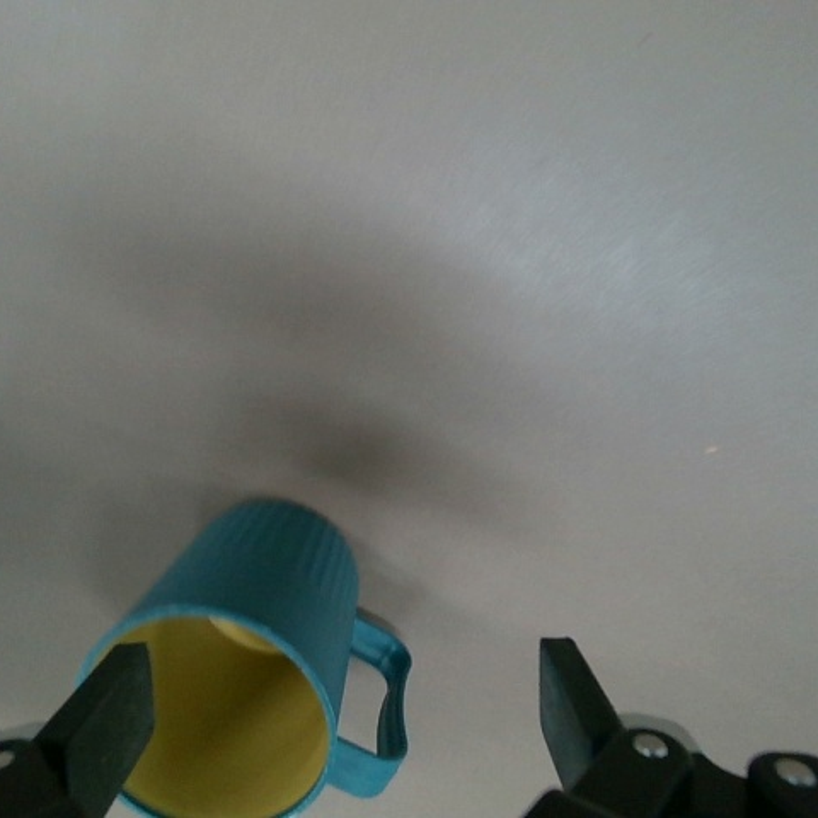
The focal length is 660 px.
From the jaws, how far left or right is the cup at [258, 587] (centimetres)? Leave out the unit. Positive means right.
-3.1
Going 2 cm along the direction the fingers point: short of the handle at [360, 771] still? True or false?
true
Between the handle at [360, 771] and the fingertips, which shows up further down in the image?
the handle at [360, 771]
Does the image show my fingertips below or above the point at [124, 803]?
above
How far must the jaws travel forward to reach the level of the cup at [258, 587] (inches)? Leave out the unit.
1.8
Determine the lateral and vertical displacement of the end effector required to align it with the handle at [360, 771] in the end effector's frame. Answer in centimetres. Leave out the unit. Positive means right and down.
[0.1, 7.3]
